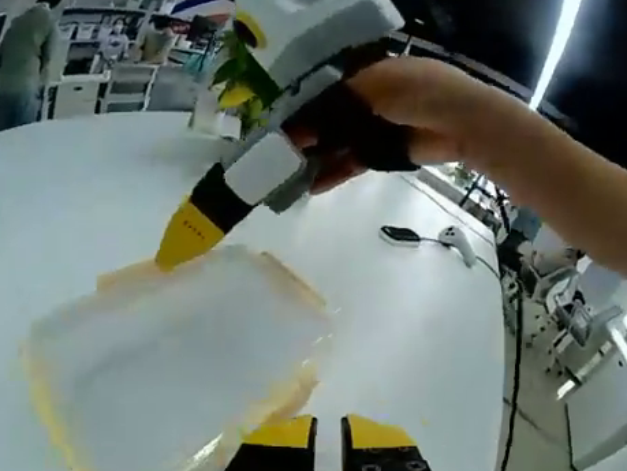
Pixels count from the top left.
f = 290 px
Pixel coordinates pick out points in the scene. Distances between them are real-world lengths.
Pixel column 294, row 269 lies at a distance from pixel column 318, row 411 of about 18.0 cm.
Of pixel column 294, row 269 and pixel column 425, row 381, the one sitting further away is pixel column 294, row 269.
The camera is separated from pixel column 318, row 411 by 19.1 cm.
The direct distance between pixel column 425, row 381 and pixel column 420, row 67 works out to 28.2 cm.
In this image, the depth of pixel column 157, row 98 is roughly 219.7 cm.
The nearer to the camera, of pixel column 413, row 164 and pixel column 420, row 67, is pixel column 420, row 67.
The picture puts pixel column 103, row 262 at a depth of 23.0 cm.
